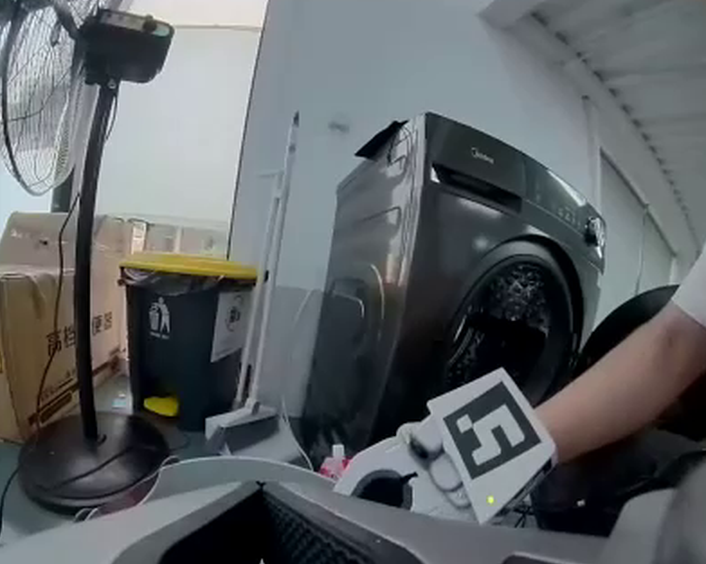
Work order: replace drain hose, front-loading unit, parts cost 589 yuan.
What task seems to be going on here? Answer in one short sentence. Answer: Someone seems to be doing laundry with a hand-held gripper.
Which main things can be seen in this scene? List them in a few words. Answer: Fan, cardboard box, trash bin, broom and dustpan, washing machine, person's arm, black-and-white marker
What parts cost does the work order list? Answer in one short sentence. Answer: The work order lists a parts cost of 589 yuan.
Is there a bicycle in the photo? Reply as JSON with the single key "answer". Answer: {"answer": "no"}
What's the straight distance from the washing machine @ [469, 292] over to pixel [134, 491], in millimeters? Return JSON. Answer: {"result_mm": 761}
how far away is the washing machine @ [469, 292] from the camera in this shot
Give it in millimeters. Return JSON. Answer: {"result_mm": 462}
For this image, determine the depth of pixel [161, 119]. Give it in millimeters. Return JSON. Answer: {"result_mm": 1144}
